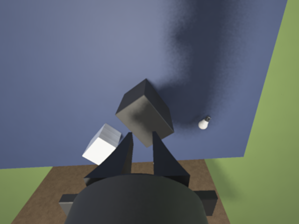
### Camera distance of the box at (145,113)?
(1) 24.6 centimetres (2) 11.3 centimetres (3) 2.4 centimetres (4) 5.2 centimetres
1

### Less than 70 centimetres between the lens and the block at (102,144)?
(1) No (2) Yes
2

### what depth is the bulb at (204,122) at
(1) 54.2 centimetres (2) 34.5 centimetres
2

### i need the depth for the spot at pixel (98,13)
(1) 14.0 centimetres (2) 49.2 centimetres (3) 92.1 centimetres (4) 26.2 centimetres
4

### From where this photo was taken, how far away is the spot at pixel (225,34)?
(1) 27.4 centimetres (2) 65.9 centimetres (3) 102.1 centimetres (4) 42.5 centimetres
1

### Range to the spot at pixel (136,2)?
(1) 14.0 centimetres (2) 25.4 centimetres
2

### What distance is the spot at pixel (284,135) from the camera at?
(1) 129.6 centimetres (2) 198.0 centimetres
1

